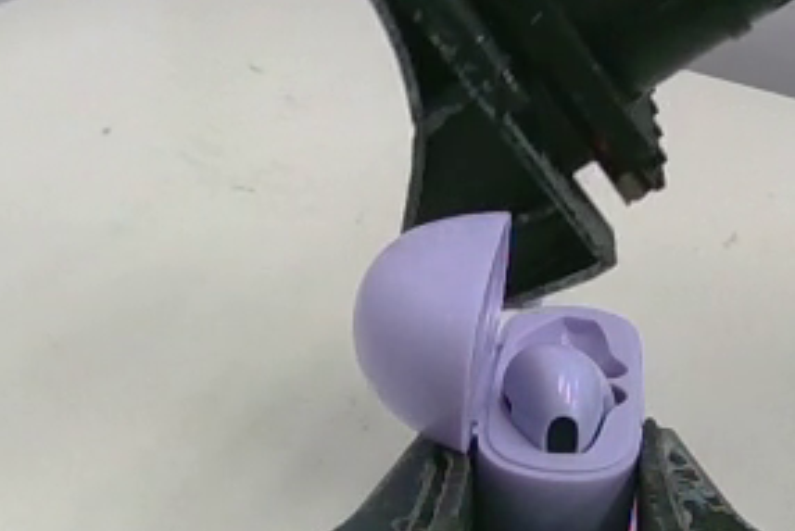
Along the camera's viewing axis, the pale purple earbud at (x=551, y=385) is 131 mm out.
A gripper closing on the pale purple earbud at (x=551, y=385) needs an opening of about 14 mm.
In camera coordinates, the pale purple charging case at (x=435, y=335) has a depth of 129 mm.
